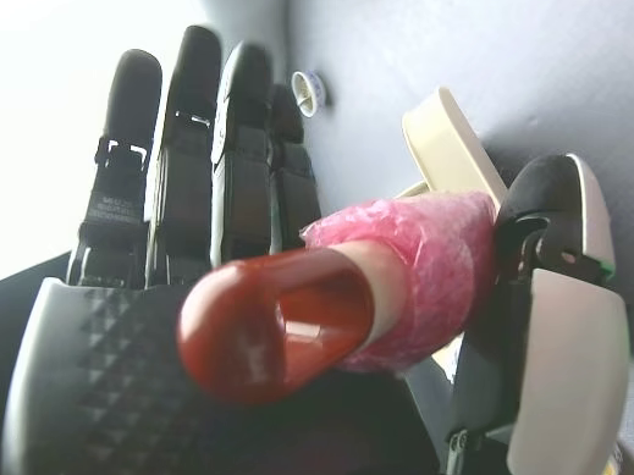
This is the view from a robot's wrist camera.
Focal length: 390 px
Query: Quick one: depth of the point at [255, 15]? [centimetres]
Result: roughly 40.7 cm
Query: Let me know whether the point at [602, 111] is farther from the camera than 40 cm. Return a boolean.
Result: false
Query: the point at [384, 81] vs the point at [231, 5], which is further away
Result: the point at [231, 5]
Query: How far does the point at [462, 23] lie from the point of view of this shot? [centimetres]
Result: roughly 22.9 cm
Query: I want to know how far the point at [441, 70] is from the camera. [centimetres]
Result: roughly 25.7 cm
